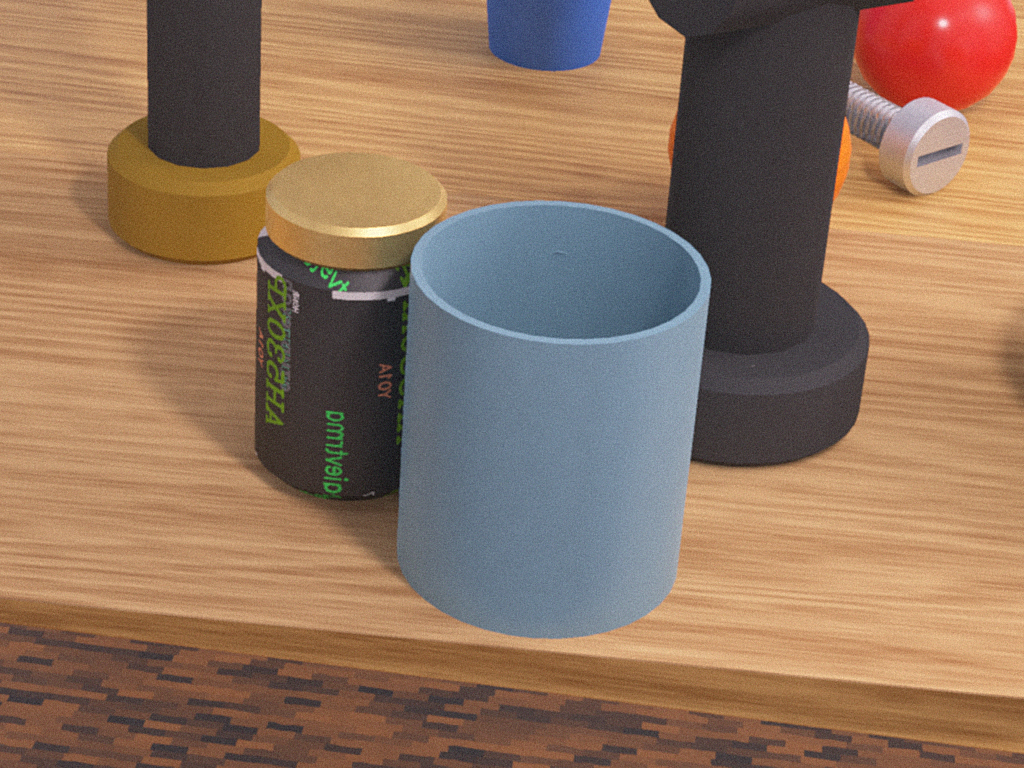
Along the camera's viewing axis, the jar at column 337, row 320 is 797 mm out.
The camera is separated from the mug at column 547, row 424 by 741 mm.
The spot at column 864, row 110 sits 1070 mm from the camera.
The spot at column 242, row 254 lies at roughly 968 mm from the camera.
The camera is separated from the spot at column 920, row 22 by 1091 mm.
